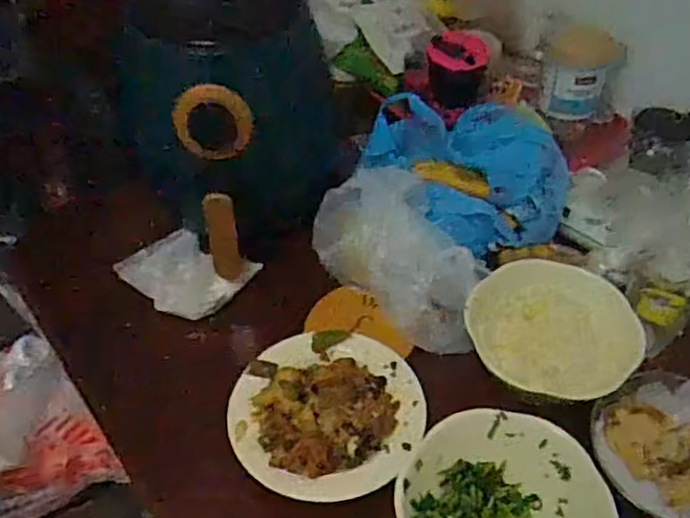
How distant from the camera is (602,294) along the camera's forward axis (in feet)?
2.433

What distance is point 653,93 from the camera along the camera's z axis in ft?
3.382

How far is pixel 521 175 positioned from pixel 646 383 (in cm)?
30.7

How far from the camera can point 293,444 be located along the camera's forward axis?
0.648 meters

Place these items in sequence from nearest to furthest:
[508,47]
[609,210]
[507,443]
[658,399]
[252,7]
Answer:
[507,443], [658,399], [252,7], [609,210], [508,47]

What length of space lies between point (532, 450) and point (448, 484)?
0.090 m

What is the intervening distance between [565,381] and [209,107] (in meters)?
0.503

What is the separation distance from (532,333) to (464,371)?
9.3 centimetres

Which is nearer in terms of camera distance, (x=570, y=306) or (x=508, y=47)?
(x=570, y=306)

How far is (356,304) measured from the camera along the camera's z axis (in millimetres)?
837

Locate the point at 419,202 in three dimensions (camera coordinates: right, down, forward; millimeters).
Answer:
(95, -71, 840)

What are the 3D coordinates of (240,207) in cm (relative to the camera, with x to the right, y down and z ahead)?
(-13.7, -6.7, 89.1)

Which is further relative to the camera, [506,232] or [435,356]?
[506,232]

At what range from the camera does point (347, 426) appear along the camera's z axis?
702 mm

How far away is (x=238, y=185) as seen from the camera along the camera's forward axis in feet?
2.913

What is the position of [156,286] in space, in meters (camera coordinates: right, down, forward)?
(-0.234, 0.036, 0.849)

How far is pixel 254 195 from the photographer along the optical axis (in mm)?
891

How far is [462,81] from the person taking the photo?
1.012m

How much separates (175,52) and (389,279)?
38.7 cm

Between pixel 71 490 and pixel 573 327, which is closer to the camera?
pixel 573 327

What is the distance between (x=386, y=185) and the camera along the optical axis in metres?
0.821

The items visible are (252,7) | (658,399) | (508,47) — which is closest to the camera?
(658,399)

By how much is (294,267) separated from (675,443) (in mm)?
508
